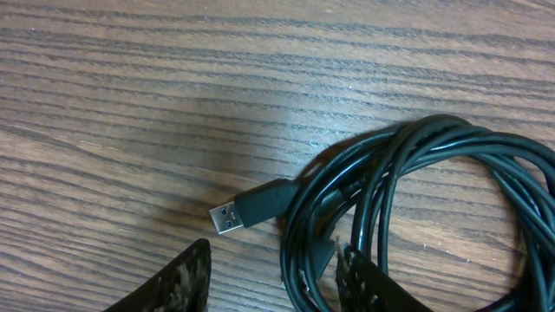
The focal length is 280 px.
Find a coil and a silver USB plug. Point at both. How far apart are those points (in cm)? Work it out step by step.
Coil: at (402, 154), depth ~ 11.5 cm
Silver USB plug: at (247, 211), depth ~ 12.3 cm
Difference in the image plane ~ 6.9 cm
Depth difference = 12.3 - 11.5 = 0.8 cm
Total distance = sqrt(difference in the image plane**2 + depth difference**2) = sqrt(6.9**2 + 0.8**2) = 6.9 cm
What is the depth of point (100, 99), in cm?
12.6
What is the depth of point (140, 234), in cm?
12.7
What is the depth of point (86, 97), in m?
0.125
